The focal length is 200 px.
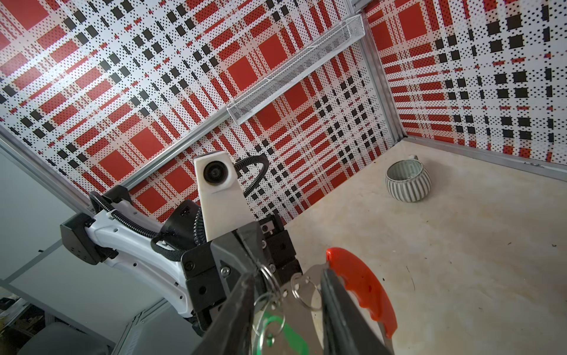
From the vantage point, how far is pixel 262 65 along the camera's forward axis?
62.7 cm

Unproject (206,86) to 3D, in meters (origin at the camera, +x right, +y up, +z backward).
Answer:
(-0.242, 0.254, -0.610)

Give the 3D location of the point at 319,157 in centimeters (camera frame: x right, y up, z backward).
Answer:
(13.5, 6.4, -77.5)

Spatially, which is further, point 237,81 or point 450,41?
point 237,81

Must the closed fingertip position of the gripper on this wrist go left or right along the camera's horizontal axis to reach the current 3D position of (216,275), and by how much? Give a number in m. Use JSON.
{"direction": "left", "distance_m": 0.063}

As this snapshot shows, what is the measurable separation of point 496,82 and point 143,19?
874 millimetres

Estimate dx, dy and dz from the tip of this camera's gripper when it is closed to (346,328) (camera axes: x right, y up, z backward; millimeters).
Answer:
(20, 2, 28)

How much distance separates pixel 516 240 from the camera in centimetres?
34.7

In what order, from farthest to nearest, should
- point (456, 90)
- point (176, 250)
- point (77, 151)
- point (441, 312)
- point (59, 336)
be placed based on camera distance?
point (59, 336) → point (77, 151) → point (456, 90) → point (441, 312) → point (176, 250)

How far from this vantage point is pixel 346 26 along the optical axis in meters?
0.600

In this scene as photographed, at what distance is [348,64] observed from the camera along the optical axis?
69.0 centimetres

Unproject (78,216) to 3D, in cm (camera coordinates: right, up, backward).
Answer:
(-34.8, -6.6, -33.3)

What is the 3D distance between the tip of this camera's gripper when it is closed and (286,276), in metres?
0.107

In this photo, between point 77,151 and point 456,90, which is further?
point 77,151

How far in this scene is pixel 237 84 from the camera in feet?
2.060

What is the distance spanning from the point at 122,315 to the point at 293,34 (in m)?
1.184

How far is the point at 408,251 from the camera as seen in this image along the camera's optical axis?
43.1 cm

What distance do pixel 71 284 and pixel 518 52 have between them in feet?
4.622

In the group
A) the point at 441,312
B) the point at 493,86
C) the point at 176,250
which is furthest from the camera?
the point at 493,86

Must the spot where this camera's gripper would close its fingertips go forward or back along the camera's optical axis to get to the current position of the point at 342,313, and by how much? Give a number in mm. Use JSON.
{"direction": "back", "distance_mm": 23}

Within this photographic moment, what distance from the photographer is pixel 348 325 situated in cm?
6.7

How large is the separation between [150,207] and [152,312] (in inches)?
16.70

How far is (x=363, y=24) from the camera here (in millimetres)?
571

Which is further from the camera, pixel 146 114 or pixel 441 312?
pixel 146 114

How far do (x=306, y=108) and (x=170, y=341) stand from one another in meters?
0.829

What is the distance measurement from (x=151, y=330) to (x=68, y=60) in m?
0.821

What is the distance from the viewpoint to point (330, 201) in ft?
2.317
